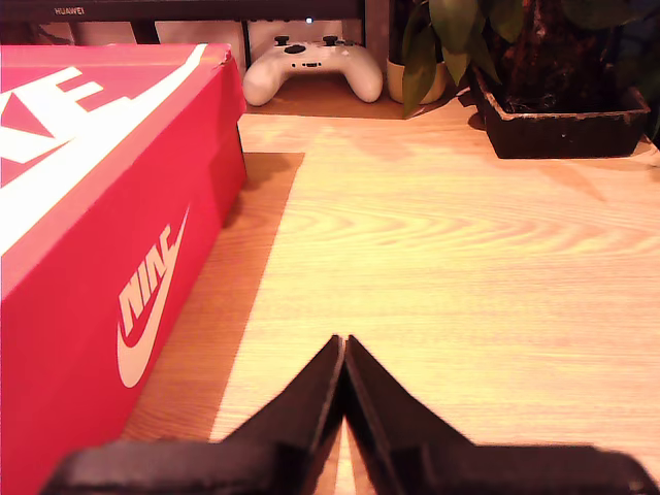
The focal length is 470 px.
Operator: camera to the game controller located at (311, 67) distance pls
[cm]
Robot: 53.5 cm
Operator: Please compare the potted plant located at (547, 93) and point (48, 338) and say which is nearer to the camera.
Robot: point (48, 338)
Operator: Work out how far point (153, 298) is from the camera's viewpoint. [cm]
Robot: 25.4 cm
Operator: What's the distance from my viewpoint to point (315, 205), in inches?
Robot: 15.0 in
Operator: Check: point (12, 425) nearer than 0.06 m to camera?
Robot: nope
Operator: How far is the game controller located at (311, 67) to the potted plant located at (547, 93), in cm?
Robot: 25.1 cm
